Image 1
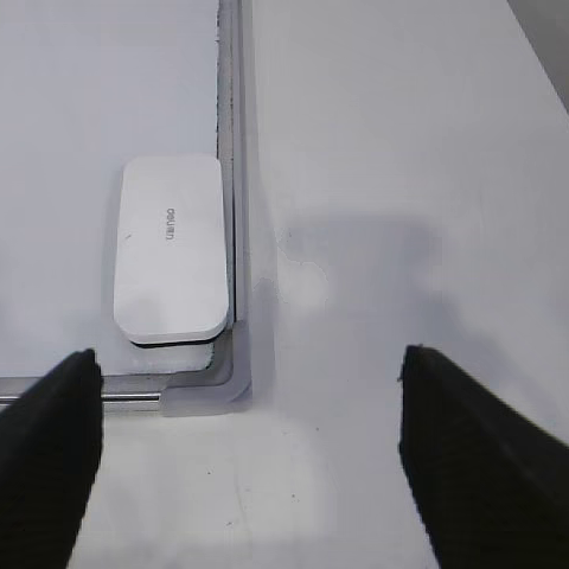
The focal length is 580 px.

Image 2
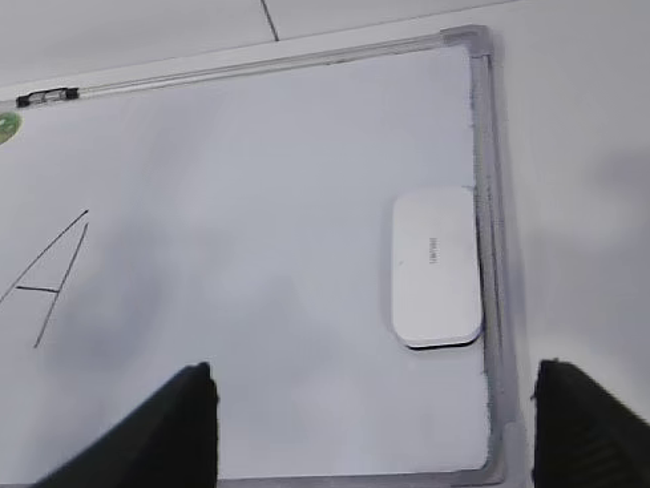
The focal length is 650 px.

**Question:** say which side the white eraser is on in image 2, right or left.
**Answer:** right

